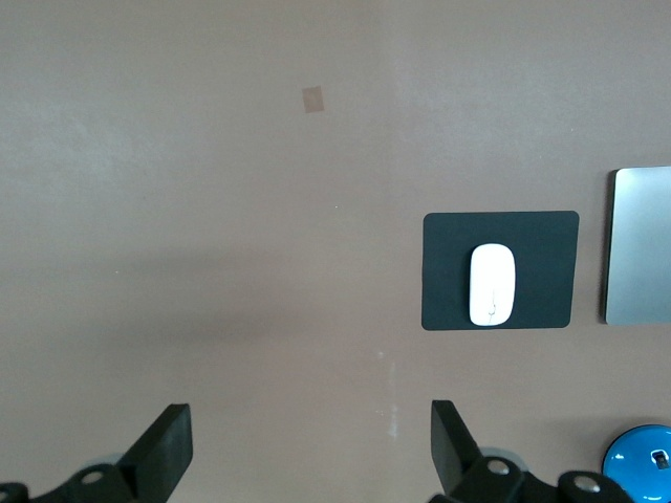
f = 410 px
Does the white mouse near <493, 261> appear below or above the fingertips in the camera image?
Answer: above
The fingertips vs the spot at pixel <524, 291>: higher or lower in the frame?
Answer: lower
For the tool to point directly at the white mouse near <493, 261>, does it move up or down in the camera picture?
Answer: up
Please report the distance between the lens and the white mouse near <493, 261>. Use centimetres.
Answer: roughly 53.5 cm
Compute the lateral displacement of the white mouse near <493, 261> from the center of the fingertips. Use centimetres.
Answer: right by 21.3 cm
